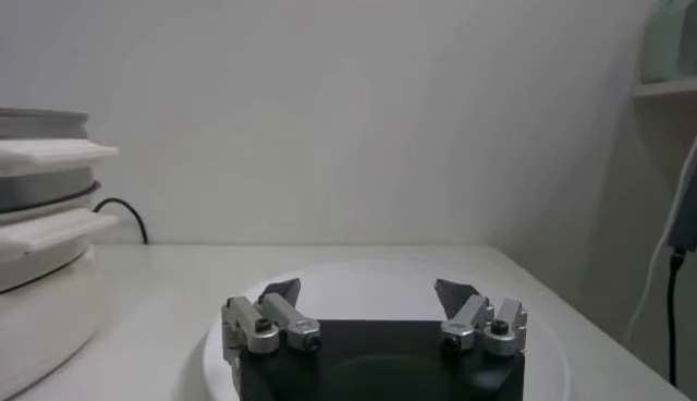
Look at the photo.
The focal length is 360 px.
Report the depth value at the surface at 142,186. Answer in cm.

61.8 cm.

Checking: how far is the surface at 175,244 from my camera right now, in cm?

63.6 cm.

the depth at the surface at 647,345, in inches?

26.3 in.

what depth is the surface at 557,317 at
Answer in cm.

40.5 cm.

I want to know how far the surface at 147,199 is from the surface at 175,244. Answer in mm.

92 mm.

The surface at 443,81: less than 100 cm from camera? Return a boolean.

True

